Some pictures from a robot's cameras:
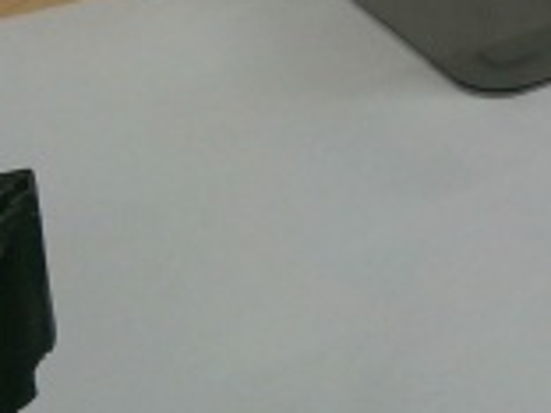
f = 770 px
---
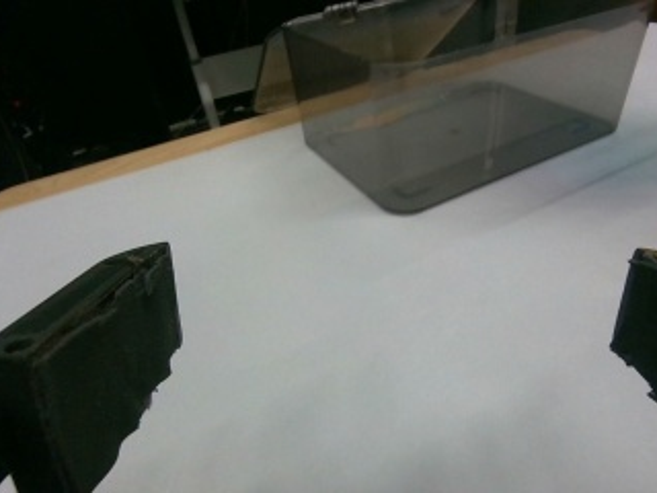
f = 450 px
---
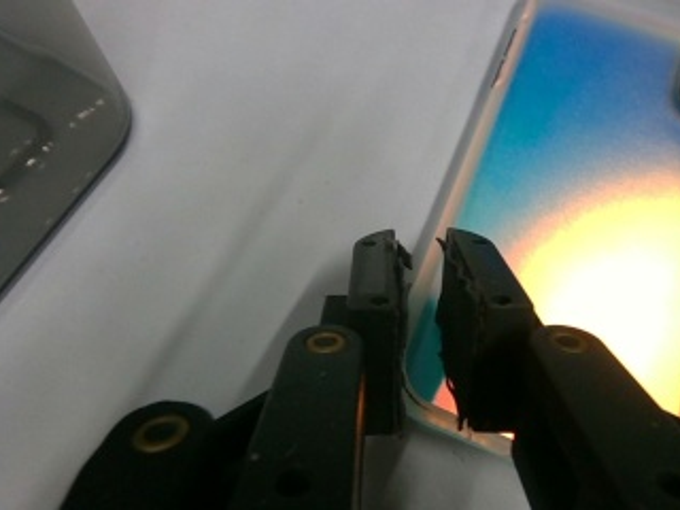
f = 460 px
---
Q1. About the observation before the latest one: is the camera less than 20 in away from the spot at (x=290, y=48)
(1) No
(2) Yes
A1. 2

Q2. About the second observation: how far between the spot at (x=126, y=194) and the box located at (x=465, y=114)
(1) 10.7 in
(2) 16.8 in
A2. 1

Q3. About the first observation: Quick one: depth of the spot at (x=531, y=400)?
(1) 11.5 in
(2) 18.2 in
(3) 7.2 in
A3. 3

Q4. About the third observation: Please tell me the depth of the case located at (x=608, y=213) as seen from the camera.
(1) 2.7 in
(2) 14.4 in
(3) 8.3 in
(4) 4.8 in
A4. 4

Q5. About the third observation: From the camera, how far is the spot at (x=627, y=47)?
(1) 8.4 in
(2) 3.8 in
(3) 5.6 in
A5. 3

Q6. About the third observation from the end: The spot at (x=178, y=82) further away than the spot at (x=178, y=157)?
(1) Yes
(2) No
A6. 1

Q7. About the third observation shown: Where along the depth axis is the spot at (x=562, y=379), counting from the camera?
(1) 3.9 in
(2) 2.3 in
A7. 2

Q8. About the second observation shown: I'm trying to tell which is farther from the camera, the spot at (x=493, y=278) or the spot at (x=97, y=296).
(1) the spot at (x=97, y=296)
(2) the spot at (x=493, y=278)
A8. 2

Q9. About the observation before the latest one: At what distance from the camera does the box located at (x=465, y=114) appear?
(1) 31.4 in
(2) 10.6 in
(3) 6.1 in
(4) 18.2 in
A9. 2

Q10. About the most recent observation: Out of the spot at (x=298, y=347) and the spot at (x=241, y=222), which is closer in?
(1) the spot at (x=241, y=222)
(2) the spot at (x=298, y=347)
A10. 2

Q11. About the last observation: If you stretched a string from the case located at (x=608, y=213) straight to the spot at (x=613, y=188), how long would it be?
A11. 0.3 in

